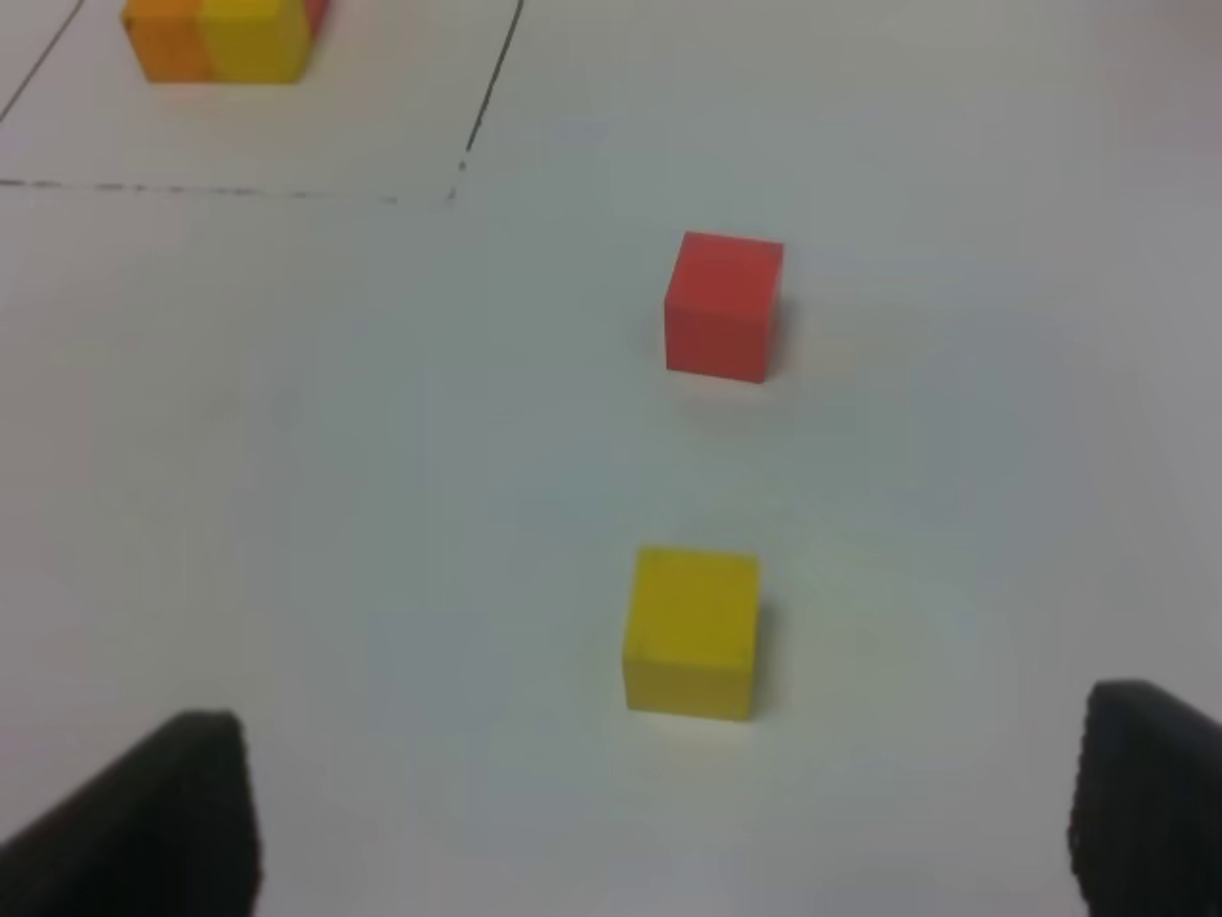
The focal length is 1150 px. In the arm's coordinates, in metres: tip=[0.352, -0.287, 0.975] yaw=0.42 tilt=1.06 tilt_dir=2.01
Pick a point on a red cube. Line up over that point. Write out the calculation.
Red cube: at (724, 308)
Spot straight below the gripper: below the image
Gap right in the image ≈ 0.032 m
Gap up in the image ≈ 0.257 m
Image right, in the arm's axes = (cos(yaw), sin(yaw)) = (cos(0.42), sin(0.42)) = (0.913, 0.408)
Image up, in the arm's axes = (-sin(yaw), cos(yaw)) = (-0.408, 0.913)
Move = gap right * image right + gap up * image up = 0.032 * (0.913, 0.408) + 0.257 * (-0.408, 0.913) = (-0.076, 0.248) m
Target = tip + move = (0.352, -0.287) + (-0.076, 0.248) = (0.276, -0.039) m
Distance to move = sqrt((-0.076)^2 + 0.248^2) = 0.259 m
Lined up already (within 0.02 m)? 0.259 >= 0.02, so no
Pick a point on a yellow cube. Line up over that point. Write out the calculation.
Yellow cube: at (692, 633)
Spot straight below the gripper: below the image
Gap right in the image ≈ 0.013 m
Gap up in the image ≈ 0.125 m
Image right, in the arm's axes = (cos(yaw), sin(yaw)) = (cos(0.42), sin(0.42)) = (0.913, 0.408)
Image up, in the arm's axes = (-sin(yaw), cos(yaw)) = (-0.408, 0.913)
Move = gap right * image right + gap up * image up = 0.013 * (0.913, 0.408) + 0.125 * (-0.408, 0.913) = (-0.039, 0.119) m
Target = tip + move = (0.352, -0.287) + (-0.039, 0.119) = (0.313, -0.168) m
Distance to move = sqrt((-0.039)^2 + 0.119^2) = 0.125 m
Lined up already (within 0.02 m)? 0.125 >= 0.02, so no
